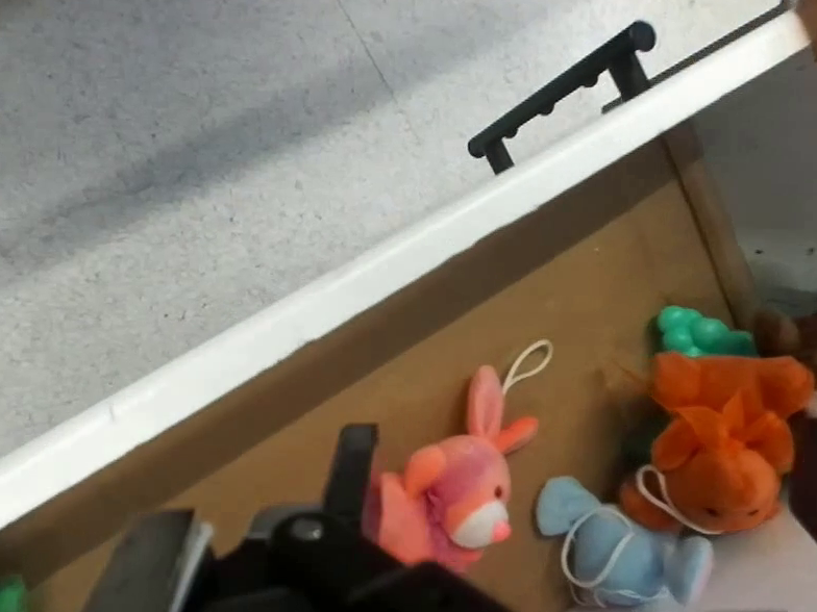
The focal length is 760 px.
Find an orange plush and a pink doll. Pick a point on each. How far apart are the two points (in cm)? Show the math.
Orange plush: at (723, 450), depth ~ 25.2 cm
Pink doll: at (436, 509), depth ~ 24.0 cm
Gap in the image plane ~ 9.6 cm
Depth gap = 25.2 - 24.0 = 1.2 cm
Distance = sqrt(gap in the image plane**2 + depth gap**2) = sqrt(9.6**2 + 1.2**2) = 9.7 cm
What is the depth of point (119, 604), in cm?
9.6
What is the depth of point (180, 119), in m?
0.690
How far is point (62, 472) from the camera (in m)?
0.158
